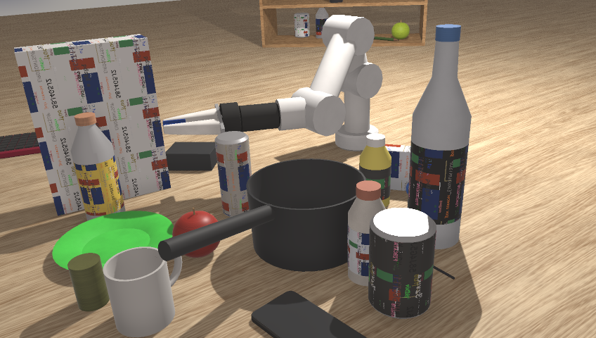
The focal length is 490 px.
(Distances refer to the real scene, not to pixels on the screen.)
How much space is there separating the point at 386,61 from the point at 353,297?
142.7cm

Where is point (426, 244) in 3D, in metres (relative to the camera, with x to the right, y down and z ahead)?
(0.138, 0.081, 0.534)

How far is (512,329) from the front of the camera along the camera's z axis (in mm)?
548

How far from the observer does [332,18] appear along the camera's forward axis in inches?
38.81

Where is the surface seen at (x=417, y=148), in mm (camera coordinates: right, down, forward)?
(160, -27, 663)

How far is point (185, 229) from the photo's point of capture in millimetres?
674

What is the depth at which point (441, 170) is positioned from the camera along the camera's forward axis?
652 millimetres

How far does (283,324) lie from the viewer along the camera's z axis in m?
0.559

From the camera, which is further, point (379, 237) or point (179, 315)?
point (179, 315)

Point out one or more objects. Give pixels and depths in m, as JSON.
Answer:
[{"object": "bottle", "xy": [441, 142], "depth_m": 0.638}, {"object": "can", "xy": [233, 170], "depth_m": 0.771}, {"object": "pot", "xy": [287, 227], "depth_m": 0.640}]

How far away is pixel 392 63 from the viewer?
1.852 meters

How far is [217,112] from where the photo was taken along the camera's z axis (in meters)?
0.853

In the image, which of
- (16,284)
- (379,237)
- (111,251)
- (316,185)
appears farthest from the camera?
(316,185)

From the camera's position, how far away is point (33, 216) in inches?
33.15

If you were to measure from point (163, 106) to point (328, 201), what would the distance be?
0.813 meters

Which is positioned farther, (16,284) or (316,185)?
(316,185)

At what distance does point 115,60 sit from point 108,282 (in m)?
0.408

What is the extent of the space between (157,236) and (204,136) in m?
0.470
